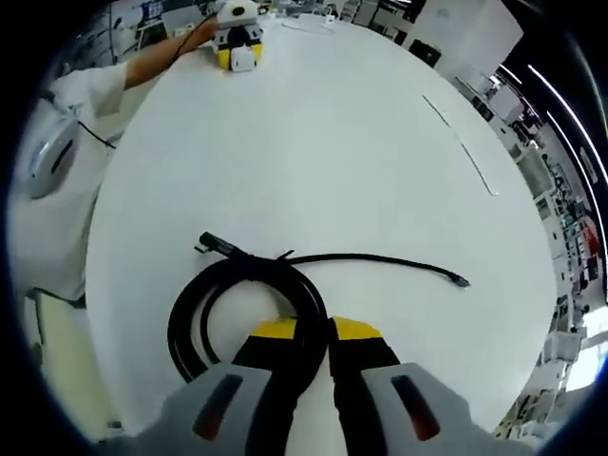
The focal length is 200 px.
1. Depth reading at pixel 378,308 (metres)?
0.136 metres
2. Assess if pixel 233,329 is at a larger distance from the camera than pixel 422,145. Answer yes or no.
no
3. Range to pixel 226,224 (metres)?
0.132 metres
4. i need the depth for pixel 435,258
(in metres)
0.168 metres
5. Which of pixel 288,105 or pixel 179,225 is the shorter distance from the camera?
pixel 179,225
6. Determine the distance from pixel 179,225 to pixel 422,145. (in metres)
0.304 metres
